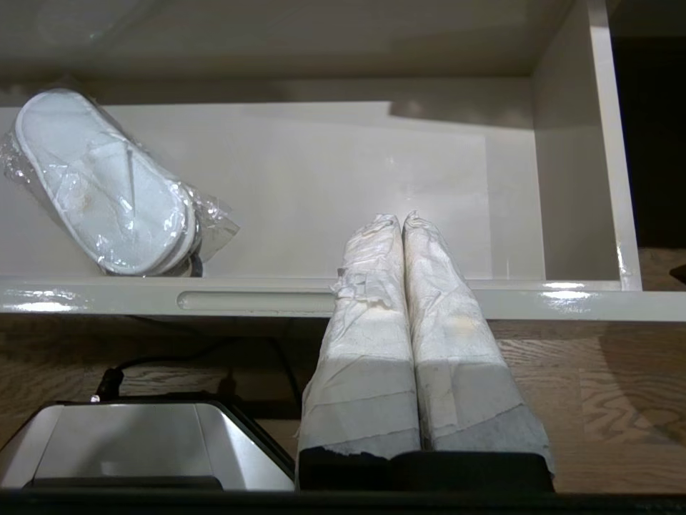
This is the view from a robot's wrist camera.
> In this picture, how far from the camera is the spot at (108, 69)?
54.8 cm.
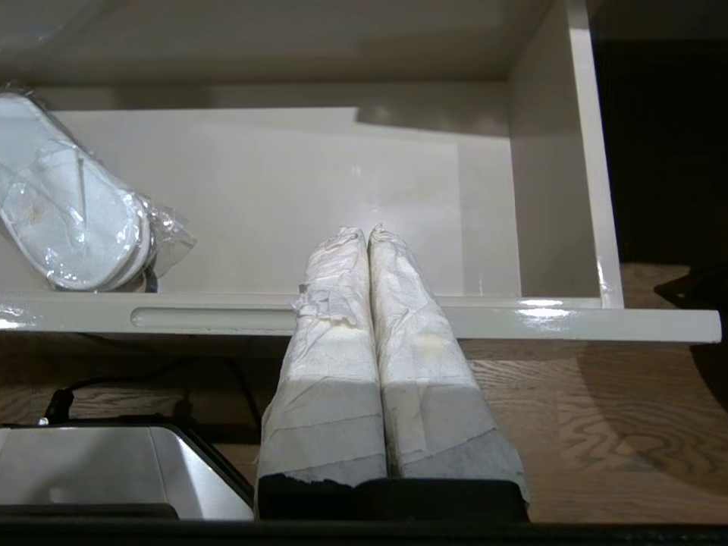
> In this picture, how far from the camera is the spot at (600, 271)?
36.0 cm.
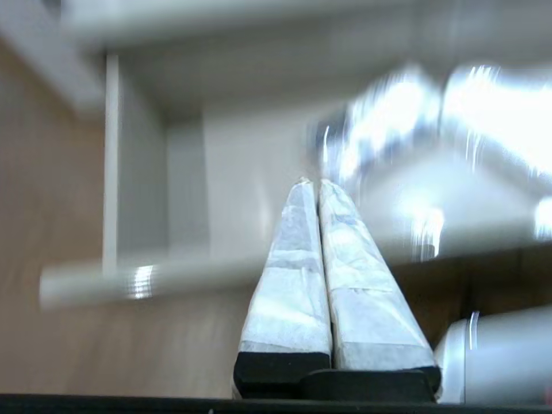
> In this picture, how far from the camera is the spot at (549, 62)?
58.6 cm.
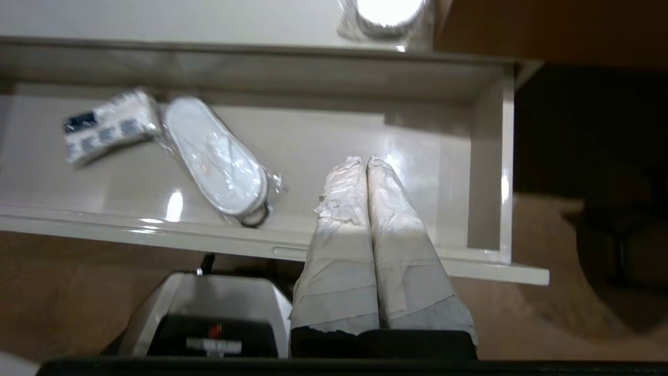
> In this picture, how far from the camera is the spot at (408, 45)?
43.7 cm.
